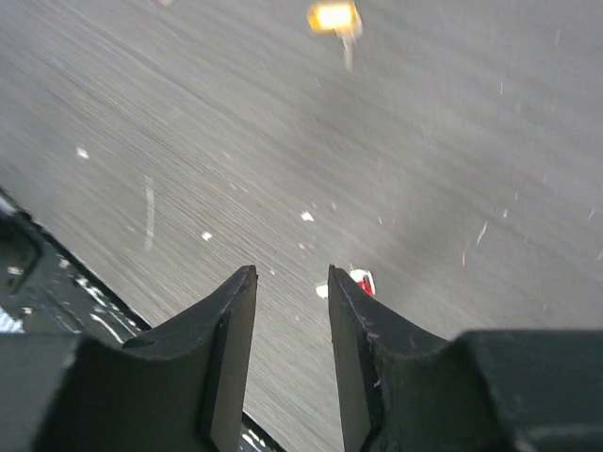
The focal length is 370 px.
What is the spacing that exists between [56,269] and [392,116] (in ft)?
1.335

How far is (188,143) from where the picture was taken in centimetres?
39.2

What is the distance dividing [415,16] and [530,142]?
0.154 meters

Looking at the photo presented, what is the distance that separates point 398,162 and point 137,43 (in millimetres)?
323

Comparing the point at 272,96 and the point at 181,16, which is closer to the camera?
the point at 272,96

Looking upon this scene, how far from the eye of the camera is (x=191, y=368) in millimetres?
60

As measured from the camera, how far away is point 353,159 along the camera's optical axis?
13.60 inches

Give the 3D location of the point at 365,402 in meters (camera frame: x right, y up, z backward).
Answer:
(0.013, -0.032, -0.069)

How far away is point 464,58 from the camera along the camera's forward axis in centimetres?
32.5

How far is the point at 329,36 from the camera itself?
0.359m

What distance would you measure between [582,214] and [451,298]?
0.403ft

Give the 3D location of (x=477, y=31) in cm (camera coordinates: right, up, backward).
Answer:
(16.0, 17.6, -32.4)

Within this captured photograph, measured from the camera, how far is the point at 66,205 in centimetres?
42.9

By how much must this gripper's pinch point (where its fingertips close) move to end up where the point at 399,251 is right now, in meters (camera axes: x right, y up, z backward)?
(0.094, -0.001, -0.181)

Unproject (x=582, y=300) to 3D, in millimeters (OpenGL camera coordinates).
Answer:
(229, -56, -292)

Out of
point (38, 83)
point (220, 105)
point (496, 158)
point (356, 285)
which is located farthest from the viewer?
point (38, 83)

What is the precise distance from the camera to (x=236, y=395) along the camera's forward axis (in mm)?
102

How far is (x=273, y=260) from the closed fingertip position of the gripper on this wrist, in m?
0.211

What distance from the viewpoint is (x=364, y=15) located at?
351mm

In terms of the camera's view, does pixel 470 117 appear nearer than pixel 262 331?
Yes

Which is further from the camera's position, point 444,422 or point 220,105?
point 220,105

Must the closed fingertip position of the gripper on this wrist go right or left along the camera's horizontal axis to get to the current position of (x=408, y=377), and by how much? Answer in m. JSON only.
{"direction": "right", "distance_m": 0.017}

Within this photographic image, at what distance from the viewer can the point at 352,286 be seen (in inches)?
4.65

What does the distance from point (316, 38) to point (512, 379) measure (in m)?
0.387

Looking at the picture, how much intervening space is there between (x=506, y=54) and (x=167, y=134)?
33.6cm

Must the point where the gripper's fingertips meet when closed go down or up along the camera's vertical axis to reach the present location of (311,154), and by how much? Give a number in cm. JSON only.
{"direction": "up", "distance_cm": 9.0}

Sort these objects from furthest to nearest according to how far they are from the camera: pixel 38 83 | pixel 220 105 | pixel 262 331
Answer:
pixel 38 83 → pixel 220 105 → pixel 262 331
